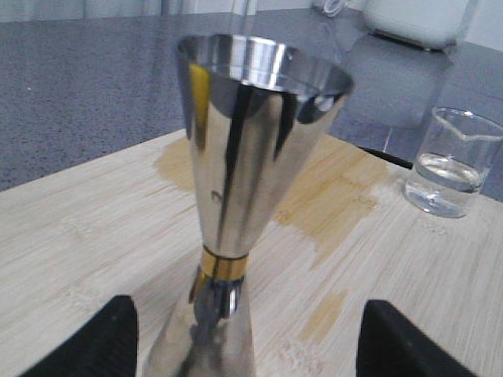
- how much do we translate the arm in the plane normal to the approach direction to target the jigger located at x=262, y=100
In inches, please.
- Approximately 0.1 inches to the right and 2.0 inches up.
- how far forward along the approach axis is the jigger located at x=262, y=100 relative to the finger tips
In inches, please.
- That'd be 0.6 inches.
- What is the Euclidean distance from the gripper fingertips to the wide cup located at x=464, y=140? In inches, please.
- Close to 9.4 inches.
